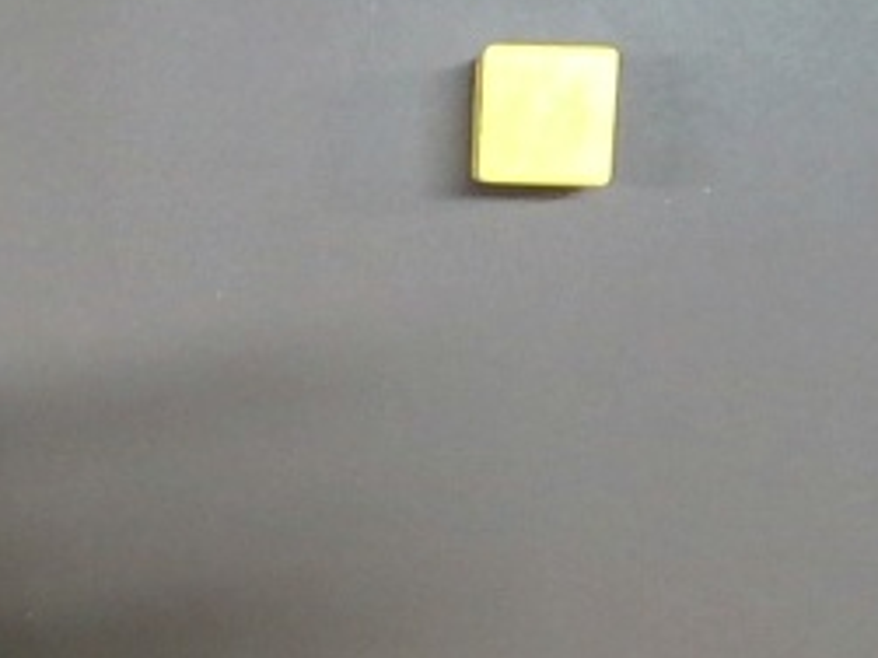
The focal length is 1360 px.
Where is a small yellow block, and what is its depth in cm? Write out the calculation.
Pixel: (540, 92)
Opposite edges: (473, 112), (613, 119)
Span in pixels = √((613 - 473)² + (119 - 112)²) = 140 px
Physical span ≈ 5.3 cm
Depth = focal length × physical span / span in pixels = 1360 × 5.3 / 140 = 51.5 cm
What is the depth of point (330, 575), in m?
0.60
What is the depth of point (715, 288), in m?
0.56
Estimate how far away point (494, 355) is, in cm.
57.4
